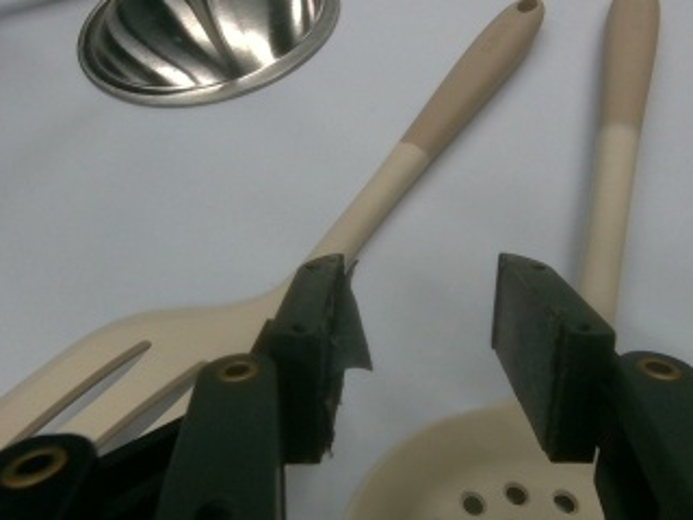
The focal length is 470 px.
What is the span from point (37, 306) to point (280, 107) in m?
0.13

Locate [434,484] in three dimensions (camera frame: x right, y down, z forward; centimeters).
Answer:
(2.3, 5.8, 12.1)

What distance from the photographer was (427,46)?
0.24 meters

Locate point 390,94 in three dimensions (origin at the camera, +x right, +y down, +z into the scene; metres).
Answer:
(0.022, -0.079, 0.223)

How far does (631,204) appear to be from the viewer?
0.569 ft

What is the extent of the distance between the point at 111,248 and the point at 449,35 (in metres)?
0.19

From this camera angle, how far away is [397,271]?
0.17 metres

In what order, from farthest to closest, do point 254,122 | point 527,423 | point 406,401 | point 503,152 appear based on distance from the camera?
point 254,122
point 503,152
point 406,401
point 527,423

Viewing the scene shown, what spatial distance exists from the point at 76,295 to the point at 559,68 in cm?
23.3

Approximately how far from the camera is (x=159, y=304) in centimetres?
18.0

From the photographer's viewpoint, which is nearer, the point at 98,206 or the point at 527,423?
the point at 527,423

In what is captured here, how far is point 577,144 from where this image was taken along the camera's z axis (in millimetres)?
192

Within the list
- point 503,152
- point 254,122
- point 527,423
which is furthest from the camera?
point 254,122

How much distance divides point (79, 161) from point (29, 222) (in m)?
0.04

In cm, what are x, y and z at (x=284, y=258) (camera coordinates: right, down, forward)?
(-2.3, 0.0, 18.3)

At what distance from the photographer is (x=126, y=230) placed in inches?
7.88

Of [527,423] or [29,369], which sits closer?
[527,423]

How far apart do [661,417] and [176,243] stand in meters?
0.18

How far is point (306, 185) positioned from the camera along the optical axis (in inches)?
7.91

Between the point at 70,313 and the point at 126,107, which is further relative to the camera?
the point at 126,107

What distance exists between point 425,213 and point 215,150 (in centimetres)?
10.2

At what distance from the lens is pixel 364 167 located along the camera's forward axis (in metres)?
0.20

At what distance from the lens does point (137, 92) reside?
0.24 m
